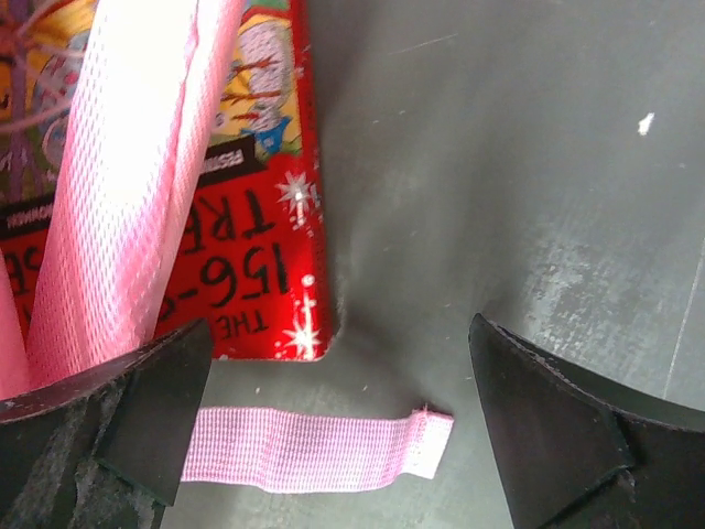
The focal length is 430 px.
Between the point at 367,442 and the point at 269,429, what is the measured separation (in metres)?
0.04

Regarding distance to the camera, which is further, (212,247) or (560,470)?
(212,247)

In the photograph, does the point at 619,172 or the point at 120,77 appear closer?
the point at 120,77

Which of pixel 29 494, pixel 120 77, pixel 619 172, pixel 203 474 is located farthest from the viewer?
pixel 203 474

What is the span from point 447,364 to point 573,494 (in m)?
0.08

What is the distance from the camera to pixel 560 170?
13.8 cm

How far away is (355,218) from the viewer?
0.15 metres

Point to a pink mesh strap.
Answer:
(133, 189)

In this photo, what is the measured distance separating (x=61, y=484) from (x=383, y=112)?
0.13m

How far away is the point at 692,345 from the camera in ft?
0.47

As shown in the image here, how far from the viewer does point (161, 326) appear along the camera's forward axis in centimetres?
14.2

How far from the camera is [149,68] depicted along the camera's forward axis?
113 millimetres

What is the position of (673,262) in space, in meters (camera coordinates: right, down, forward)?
(0.104, -0.002, 0.138)

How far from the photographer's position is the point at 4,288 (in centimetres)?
13.3

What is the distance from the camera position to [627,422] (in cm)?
6.7

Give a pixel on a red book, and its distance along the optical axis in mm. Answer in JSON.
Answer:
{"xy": [260, 244], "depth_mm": 137}

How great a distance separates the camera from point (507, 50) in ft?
0.44

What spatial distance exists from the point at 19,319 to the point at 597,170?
0.643ft

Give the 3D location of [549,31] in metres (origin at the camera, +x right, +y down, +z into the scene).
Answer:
(0.060, -0.072, 0.131)
